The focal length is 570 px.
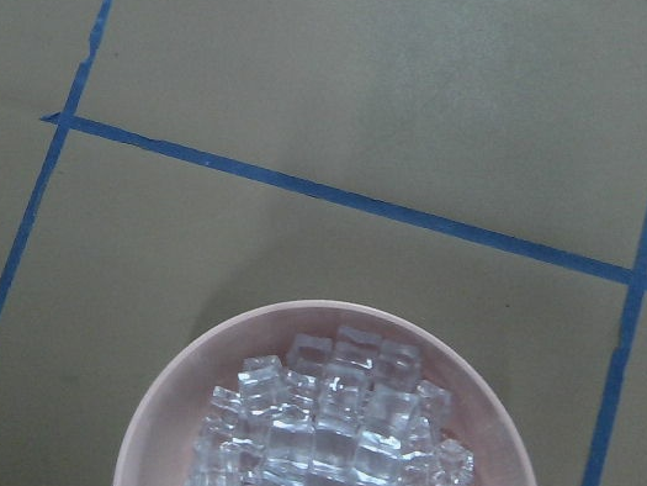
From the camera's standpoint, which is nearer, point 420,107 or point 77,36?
point 420,107

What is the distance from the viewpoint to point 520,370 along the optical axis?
14.36 inches

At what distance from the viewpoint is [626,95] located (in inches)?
14.97

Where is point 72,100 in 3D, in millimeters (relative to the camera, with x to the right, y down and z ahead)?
(-185, -105, 410)

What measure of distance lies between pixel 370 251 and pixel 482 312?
0.266ft

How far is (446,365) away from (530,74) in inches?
8.40

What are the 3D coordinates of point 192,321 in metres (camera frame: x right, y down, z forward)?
(-0.089, 0.053, 0.384)

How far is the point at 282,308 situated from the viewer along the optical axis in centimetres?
28.3

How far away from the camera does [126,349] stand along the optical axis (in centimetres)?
38.6

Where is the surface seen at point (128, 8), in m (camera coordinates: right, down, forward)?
(-0.146, -0.176, 0.415)

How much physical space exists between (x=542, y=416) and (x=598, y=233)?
120mm

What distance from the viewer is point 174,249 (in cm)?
39.1

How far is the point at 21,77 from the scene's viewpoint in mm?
415

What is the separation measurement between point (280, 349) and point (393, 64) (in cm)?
20.9

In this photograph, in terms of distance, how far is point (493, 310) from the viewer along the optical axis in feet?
1.22

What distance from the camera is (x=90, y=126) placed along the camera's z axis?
406 millimetres

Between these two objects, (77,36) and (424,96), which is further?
(77,36)

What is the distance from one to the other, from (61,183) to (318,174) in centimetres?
18.7

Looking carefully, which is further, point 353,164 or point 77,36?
point 77,36

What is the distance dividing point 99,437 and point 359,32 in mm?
330

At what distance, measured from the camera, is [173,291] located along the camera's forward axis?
388 millimetres
